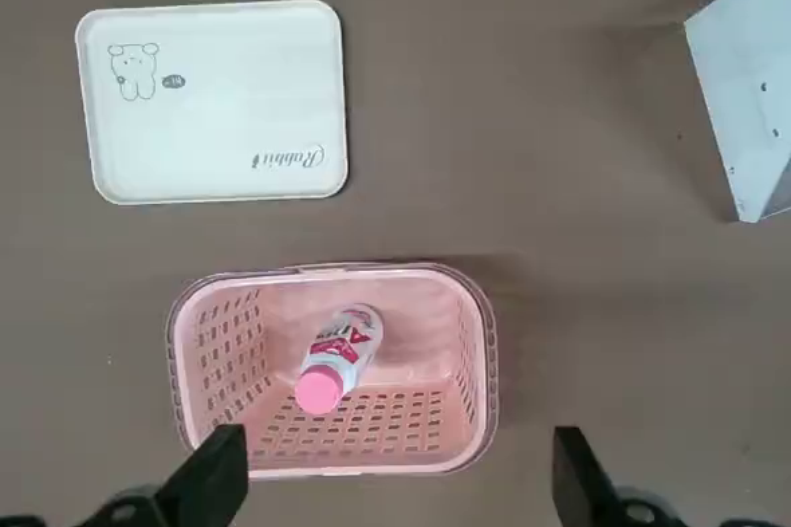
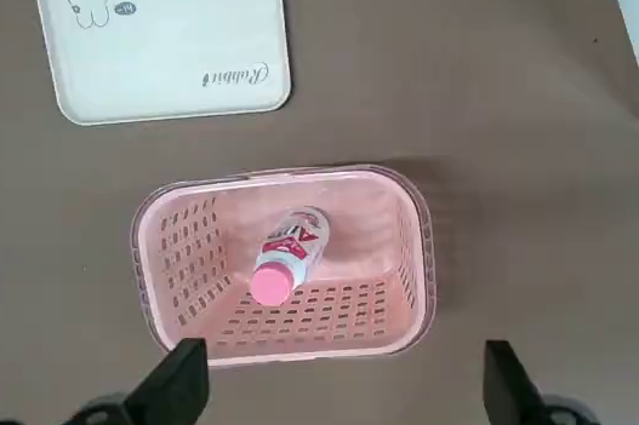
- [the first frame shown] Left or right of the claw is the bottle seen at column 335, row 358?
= left
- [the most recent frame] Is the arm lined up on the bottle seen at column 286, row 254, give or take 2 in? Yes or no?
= no
